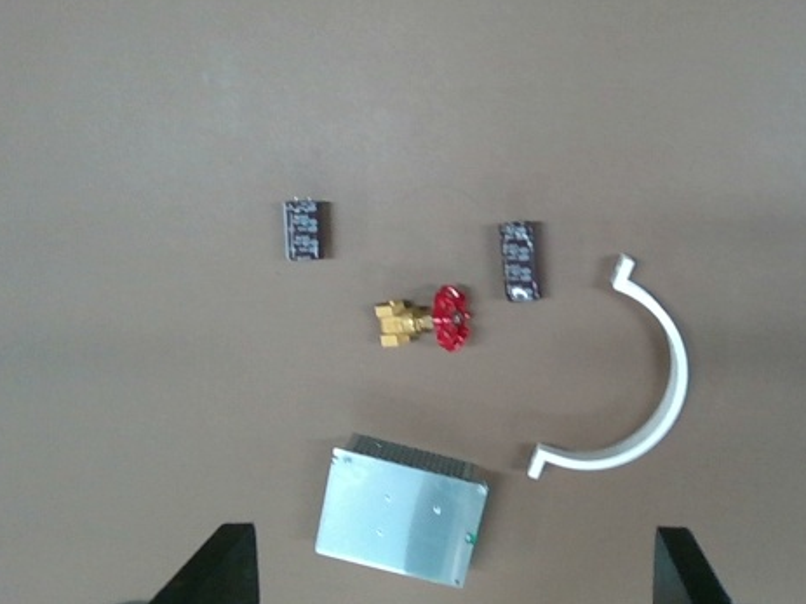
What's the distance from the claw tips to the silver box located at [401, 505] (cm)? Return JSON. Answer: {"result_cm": 40.9}
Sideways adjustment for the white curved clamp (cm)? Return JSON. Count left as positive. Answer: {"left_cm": -12.7}
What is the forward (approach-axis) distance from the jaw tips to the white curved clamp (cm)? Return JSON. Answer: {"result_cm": 38.3}
